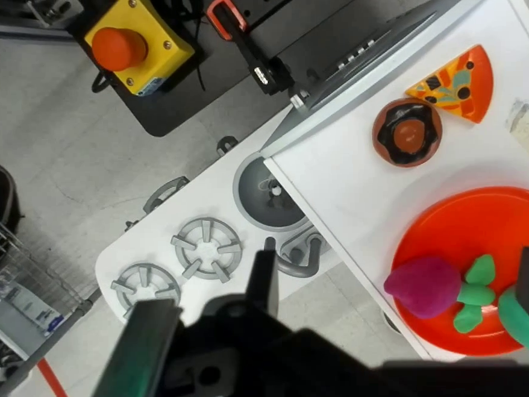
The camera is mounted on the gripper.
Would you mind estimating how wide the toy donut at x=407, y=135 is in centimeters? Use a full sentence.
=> Side to side, the width of the toy donut at x=407, y=135 is about 5.8 centimetres.
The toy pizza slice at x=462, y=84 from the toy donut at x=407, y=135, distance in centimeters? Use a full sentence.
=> The estimated distance from the toy donut at x=407, y=135 to the toy pizza slice at x=462, y=84 is 6.0 centimetres.
